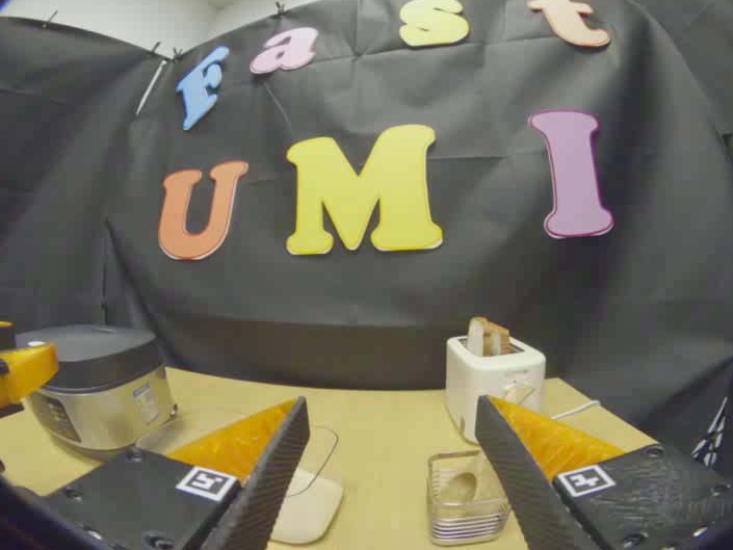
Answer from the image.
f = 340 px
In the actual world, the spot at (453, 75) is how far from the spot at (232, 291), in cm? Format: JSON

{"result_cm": 79.5}

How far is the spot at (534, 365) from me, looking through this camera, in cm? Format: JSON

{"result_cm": 40.2}

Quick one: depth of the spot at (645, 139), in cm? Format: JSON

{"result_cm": 49.0}

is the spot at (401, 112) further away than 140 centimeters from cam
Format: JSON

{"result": false}

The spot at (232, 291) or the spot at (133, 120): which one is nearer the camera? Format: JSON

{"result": "spot at (232, 291)"}

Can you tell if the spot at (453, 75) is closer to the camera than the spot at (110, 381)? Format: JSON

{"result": false}

